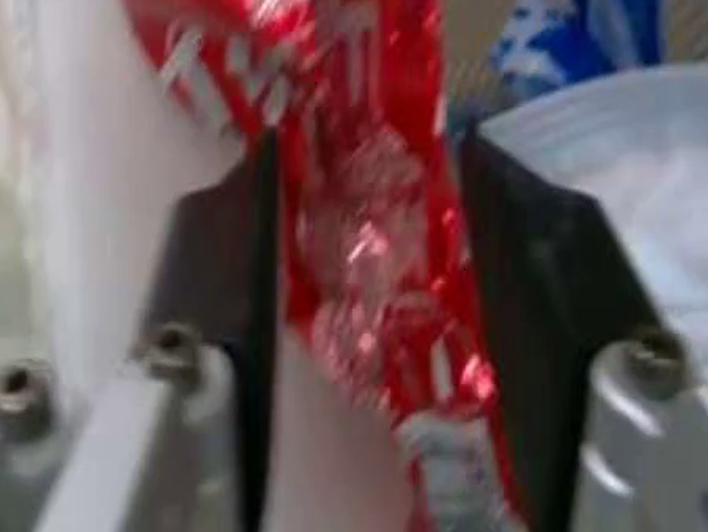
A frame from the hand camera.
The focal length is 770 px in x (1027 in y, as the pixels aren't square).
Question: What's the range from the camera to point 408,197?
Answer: 13.3 cm

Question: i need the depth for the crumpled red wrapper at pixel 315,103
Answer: 12.6 cm

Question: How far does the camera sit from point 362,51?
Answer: 12.6 cm

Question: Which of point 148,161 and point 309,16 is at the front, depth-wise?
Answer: point 309,16

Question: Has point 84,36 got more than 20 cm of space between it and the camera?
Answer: no

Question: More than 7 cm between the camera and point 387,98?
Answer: yes

